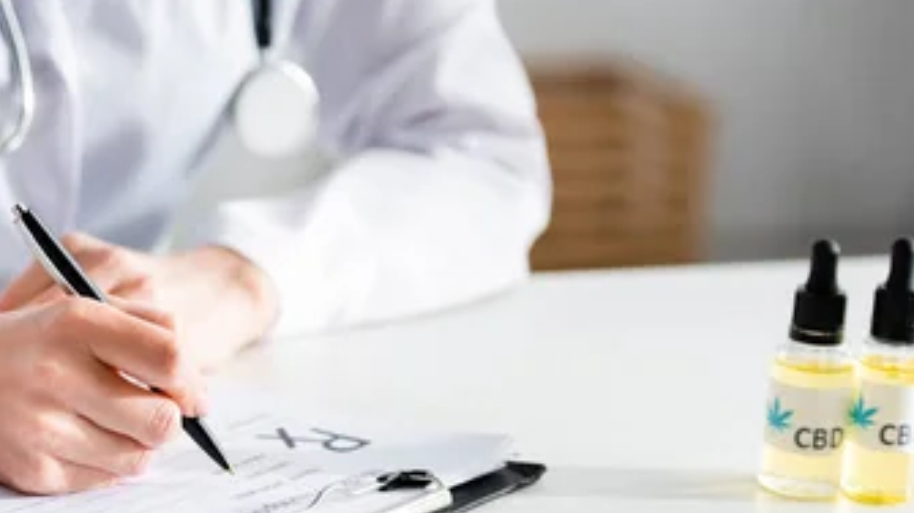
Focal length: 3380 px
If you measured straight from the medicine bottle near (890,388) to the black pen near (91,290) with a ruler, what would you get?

Best guess: 300 mm.

